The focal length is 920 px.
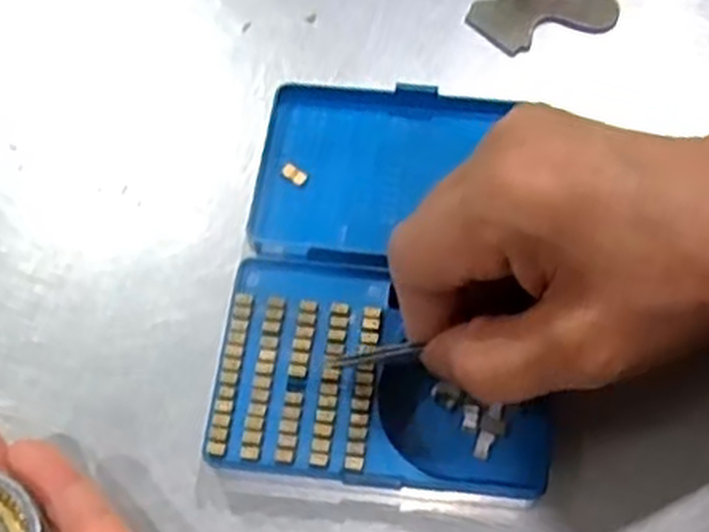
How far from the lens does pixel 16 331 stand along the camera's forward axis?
0.320 metres

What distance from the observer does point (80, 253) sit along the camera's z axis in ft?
1.093

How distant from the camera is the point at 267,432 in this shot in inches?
11.06

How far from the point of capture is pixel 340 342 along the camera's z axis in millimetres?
290

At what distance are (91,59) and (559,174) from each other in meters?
0.217

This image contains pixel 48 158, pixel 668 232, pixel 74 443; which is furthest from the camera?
pixel 48 158

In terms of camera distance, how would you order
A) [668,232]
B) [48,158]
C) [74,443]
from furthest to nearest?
[48,158] > [74,443] > [668,232]

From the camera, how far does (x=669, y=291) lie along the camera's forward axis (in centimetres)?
22.2

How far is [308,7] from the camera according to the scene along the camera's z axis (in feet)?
1.230

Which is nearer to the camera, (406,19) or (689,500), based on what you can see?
(689,500)

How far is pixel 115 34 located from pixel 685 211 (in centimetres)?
24.4

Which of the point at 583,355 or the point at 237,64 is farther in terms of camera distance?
the point at 237,64

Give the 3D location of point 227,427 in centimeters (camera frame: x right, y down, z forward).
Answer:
(-3.8, 4.9, 28.1)

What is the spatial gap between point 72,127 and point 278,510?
0.164 m

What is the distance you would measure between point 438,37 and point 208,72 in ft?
0.301

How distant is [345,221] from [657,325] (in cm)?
13.0

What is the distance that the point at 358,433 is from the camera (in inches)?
10.95

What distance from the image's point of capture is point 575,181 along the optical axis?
222mm

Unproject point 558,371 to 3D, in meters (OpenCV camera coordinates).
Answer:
(0.052, 0.027, 0.235)

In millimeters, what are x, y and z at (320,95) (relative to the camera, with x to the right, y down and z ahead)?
(-13, -64, 348)

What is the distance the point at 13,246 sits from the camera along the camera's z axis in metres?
0.335

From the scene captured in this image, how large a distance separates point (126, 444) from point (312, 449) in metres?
0.067

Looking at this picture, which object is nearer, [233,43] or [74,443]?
[74,443]
